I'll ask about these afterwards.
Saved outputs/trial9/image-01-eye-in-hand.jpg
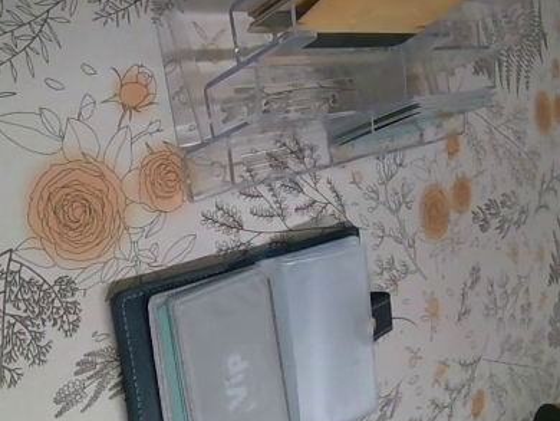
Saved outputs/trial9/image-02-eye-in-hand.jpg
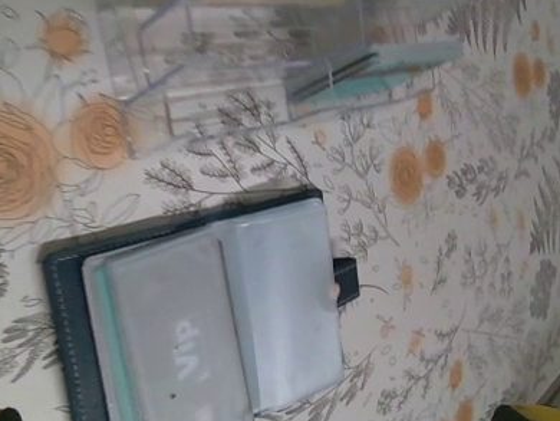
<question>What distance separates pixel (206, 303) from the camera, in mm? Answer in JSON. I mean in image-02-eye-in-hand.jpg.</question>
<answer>{"answer_mm": 240}</answer>
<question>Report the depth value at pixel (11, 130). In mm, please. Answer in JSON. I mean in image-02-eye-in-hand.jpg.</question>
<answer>{"answer_mm": 193}</answer>
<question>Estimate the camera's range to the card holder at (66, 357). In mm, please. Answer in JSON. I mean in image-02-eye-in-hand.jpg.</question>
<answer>{"answer_mm": 201}</answer>
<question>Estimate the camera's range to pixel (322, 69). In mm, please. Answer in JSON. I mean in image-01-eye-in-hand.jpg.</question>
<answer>{"answer_mm": 306}</answer>
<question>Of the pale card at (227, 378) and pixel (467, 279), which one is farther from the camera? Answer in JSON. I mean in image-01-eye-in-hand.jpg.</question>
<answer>{"answer": "pixel (467, 279)"}</answer>
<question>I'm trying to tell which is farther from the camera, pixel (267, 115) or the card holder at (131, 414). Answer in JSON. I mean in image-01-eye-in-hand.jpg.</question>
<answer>{"answer": "pixel (267, 115)"}</answer>
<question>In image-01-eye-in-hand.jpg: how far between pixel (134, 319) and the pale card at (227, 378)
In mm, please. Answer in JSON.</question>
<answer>{"answer_mm": 53}</answer>
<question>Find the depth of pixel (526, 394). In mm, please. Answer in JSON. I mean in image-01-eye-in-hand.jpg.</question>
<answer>{"answer_mm": 503}</answer>
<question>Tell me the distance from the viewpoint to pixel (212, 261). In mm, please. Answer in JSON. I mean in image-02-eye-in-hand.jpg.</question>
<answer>{"answer_mm": 243}</answer>
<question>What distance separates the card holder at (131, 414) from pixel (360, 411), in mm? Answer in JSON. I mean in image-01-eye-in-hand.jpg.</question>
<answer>{"answer_mm": 131}</answer>
